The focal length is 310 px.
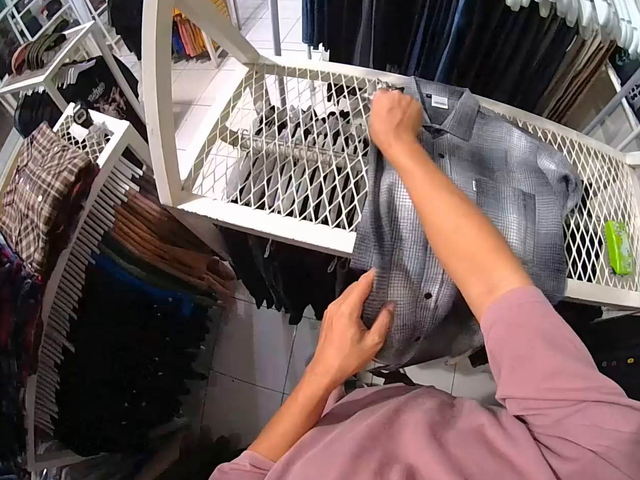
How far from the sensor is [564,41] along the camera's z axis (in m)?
0.835

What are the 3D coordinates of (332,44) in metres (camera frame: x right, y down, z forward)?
(0.023, -0.939, 1.305)

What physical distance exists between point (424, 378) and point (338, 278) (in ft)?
3.558

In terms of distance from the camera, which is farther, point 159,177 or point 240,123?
point 240,123

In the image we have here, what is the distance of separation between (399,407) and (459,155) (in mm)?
407

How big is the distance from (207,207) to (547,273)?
22.26 inches

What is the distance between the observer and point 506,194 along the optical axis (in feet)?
1.418

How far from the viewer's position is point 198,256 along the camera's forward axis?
959 mm

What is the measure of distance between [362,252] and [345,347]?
14.5cm

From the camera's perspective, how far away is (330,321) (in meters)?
0.378

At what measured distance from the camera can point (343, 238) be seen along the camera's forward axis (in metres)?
0.456

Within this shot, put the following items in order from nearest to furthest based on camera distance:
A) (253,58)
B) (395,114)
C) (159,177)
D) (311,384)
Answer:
(311,384)
(395,114)
(159,177)
(253,58)

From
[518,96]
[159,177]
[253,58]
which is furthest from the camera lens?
[518,96]

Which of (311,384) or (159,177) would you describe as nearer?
(311,384)

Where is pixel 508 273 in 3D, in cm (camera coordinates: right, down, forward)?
(19.5, 3.8, 28.4)

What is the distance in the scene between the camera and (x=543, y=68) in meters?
1.017

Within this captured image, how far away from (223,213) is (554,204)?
21.69 inches

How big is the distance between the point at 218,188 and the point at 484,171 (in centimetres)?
45.0

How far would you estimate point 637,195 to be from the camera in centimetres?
43.2

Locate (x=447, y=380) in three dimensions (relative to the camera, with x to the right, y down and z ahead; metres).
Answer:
(0.587, 0.701, 1.323)

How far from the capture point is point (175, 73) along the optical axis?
7.089ft

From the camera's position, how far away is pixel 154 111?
0.389 meters
